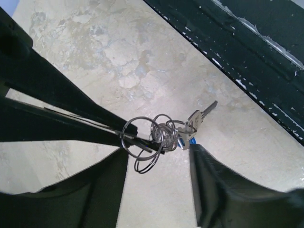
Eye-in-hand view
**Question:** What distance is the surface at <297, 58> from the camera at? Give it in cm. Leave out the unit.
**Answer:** 22.4

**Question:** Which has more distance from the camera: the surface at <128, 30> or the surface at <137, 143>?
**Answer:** surface at <128, 30>

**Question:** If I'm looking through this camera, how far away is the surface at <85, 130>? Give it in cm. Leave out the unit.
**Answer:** 10.1

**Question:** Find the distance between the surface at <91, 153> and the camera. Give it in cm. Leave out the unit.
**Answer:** 40.8

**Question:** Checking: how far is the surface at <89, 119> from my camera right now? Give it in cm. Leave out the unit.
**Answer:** 10.3

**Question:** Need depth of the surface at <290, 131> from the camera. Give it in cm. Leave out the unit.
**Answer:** 23.2

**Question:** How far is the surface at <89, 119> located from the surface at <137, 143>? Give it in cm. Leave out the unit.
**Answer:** 3.3

